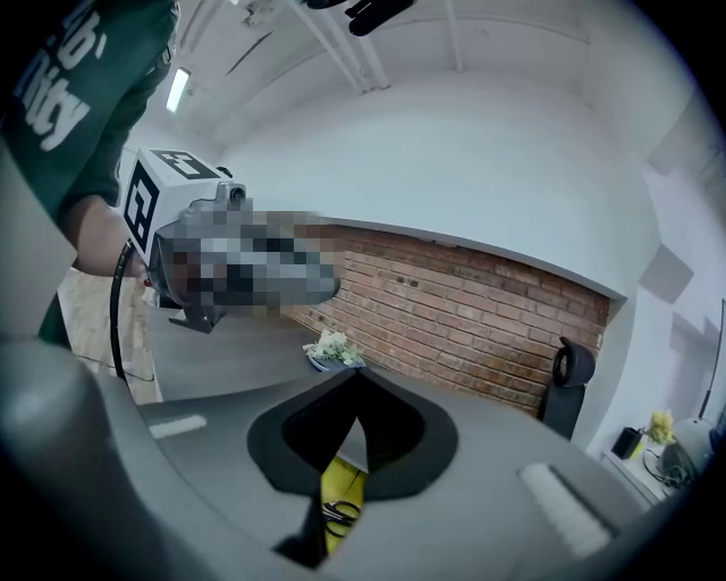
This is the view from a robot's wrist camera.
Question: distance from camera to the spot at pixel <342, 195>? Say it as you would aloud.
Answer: ninety-seven centimetres

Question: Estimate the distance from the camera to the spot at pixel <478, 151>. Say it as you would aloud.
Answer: sixty-six centimetres

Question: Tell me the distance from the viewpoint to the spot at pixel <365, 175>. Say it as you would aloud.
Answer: ninety-two centimetres

